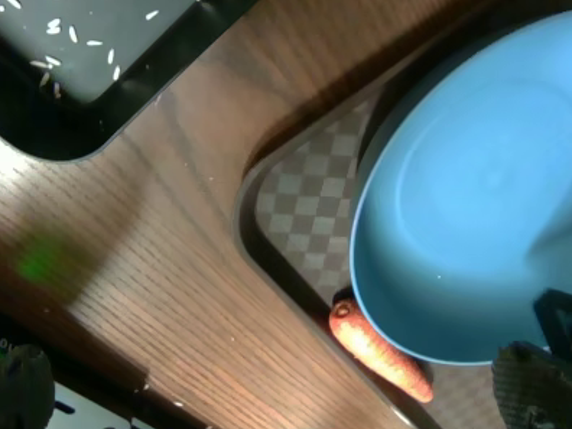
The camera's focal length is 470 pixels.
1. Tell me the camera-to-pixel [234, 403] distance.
Somewhere near 338 mm.
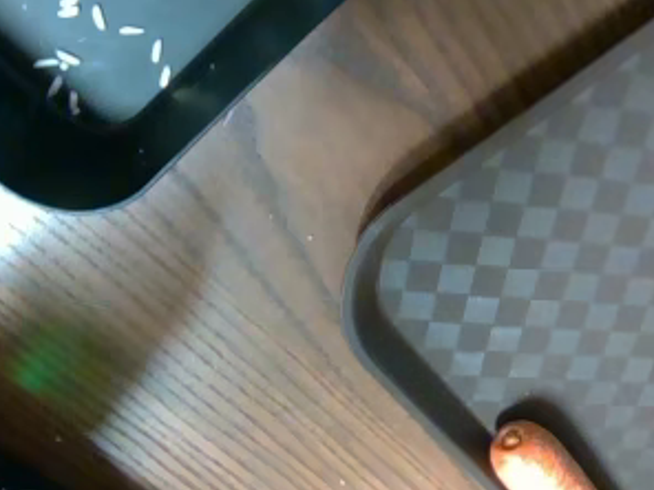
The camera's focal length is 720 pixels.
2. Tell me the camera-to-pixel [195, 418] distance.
Somewhere near 280 mm.
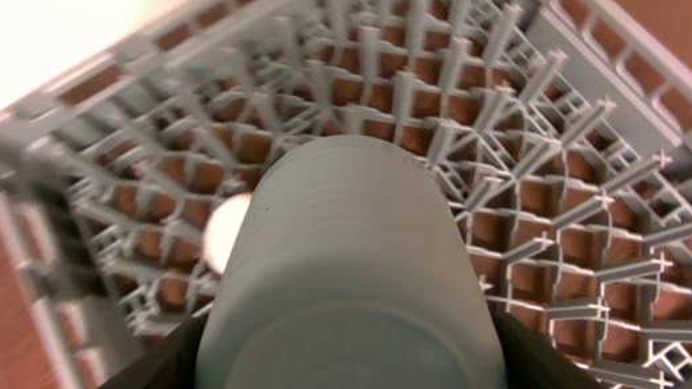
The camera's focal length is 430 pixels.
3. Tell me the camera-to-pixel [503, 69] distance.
Somewhere near 426 mm.
